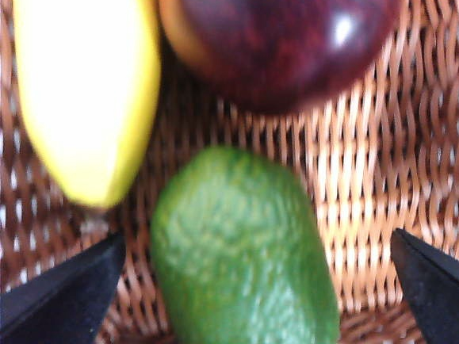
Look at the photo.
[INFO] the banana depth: 10.0 cm
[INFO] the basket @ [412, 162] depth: 15.3 cm
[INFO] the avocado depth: 9.7 cm
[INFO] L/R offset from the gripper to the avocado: left 0.6 cm
